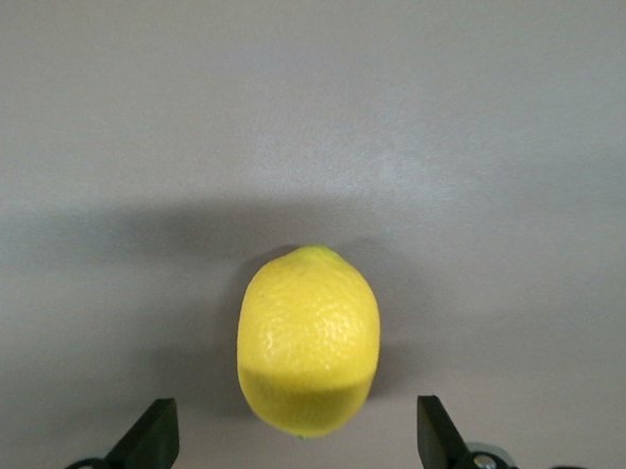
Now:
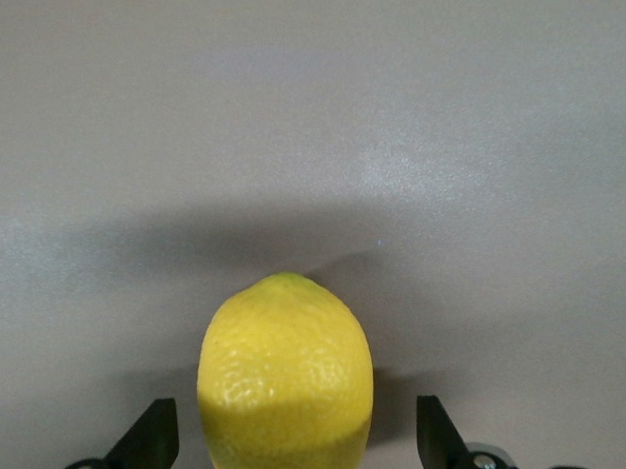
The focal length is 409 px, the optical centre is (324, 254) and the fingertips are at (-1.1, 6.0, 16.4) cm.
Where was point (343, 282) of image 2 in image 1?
[354, 260]
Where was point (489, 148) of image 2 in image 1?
[483, 160]
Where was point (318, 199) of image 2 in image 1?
[340, 189]
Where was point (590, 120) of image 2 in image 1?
[564, 147]
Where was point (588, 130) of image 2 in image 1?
[562, 155]
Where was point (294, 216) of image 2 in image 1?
[319, 201]
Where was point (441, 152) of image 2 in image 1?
[444, 160]
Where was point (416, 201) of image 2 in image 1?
[421, 198]
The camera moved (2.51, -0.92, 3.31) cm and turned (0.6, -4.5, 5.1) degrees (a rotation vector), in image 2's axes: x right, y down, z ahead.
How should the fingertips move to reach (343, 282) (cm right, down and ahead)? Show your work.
Match in image 1: (354, 260)
Lens distortion: small
With the camera's turn undone = (354, 260) rotated by (-0.6, 4.5, -5.1) degrees = (387, 260)
Parallax in x = 387 - 343 = 44 px
Pixels from centre = 387 - 324 = 63 px
Depth = (focal length × move right - pixels from centre × move ahead) / parallax = (409 × 2.51 - 63 × 3.31) / 44 = (1026.59 - 208.53) / 44 = 818.06 / 44 = 18.6 cm
Right of the camera = (x - centre x) × depth / focal length = (343 - 324) × 18.6 / 409 = 0.9 cm
Down from the camera = (y - centre y) × depth / focal length = (282 - 254) × 18.6 / 409 = 1.3 cm
From the fingertips = (right, down, depth) - fingertips = (0.9, 1.3, 18.6) - (-1.1, 6.0, 16.4) = (2.0, -4.7, 2.2) cm
If I closed now, would that point be between the fingertips? no
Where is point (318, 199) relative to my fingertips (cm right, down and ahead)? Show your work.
Match in image 1: (340, 189)
Lens distortion: small
With the camera's turn undone = (340, 189) rotated by (-0.6, 4.5, -5.1) degrees = (367, 190)
Parallax in x = 367 - 318 = 49 px
Pixels from centre = 367 - 324 = 43 px
Depth = (focal length × move right - pixels from centre × move ahead) / parallax = (409 × 2.51 - 43 × 3.31) / 49 = (1026.59 - 142.33) / 49 = 884.26 / 49 = 18.0 cm
Right of the camera = (x - centre x) × depth / focal length = (318 - 324) × 18.0 / 409 = -0.3 cm
Down from the camera = (y - centre y) × depth / focal length = (199 - 254) × 18.0 / 409 = -2.4 cm
From the fingertips = (right, down, depth) - fingertips = (-0.3, -2.4, 18.0) - (-1.1, 6.0, 16.4) = (0.8, -8.4, 1.6) cm
If I closed now, would that point be between the fingertips? no
